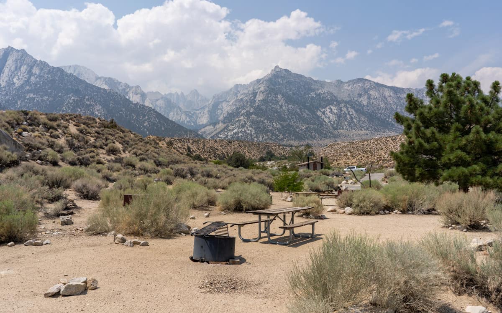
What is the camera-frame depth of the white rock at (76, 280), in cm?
466.0
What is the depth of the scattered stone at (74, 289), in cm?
442.2
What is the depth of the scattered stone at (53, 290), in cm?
438.7
